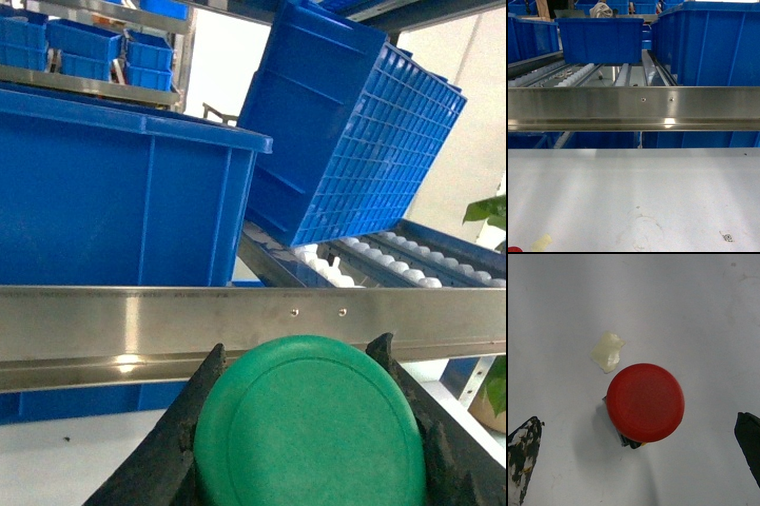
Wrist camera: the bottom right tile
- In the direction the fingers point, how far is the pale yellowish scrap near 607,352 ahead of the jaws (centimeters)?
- Still 9.9 cm.
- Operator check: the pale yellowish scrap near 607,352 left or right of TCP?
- Left!
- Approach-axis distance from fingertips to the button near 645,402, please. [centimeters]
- Roughly 1.2 cm.
